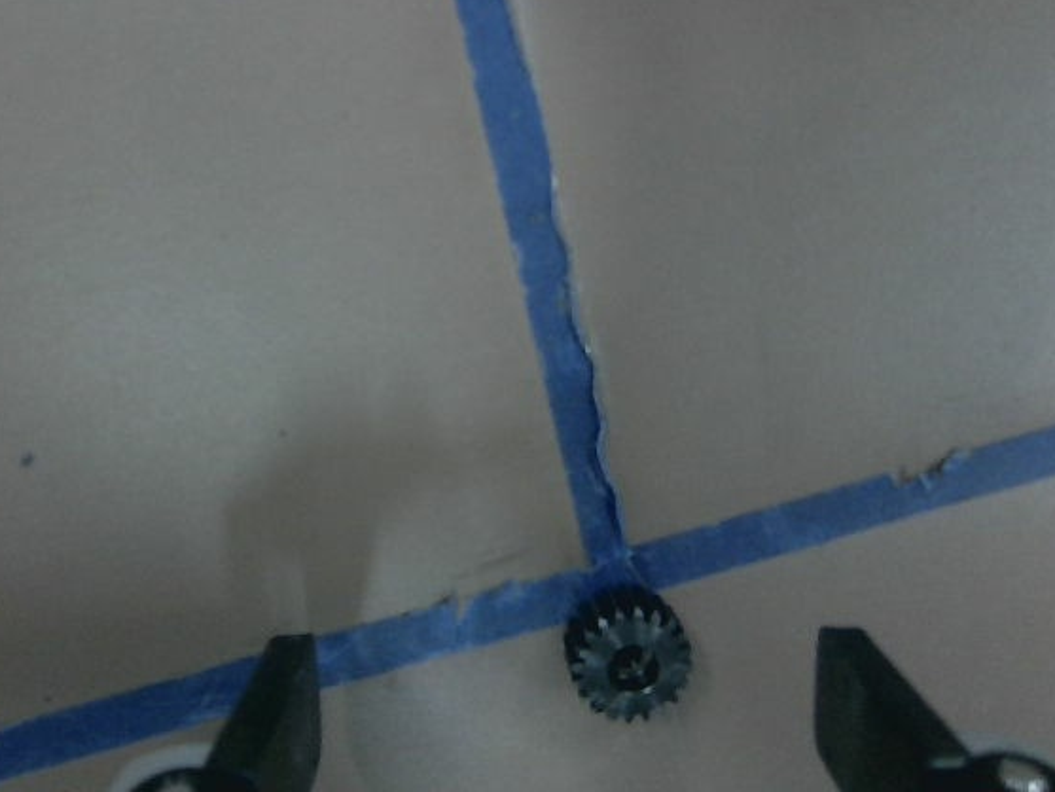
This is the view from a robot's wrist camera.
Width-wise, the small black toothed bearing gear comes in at 2 centimeters.
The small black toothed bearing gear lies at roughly 16 centimeters from the camera.
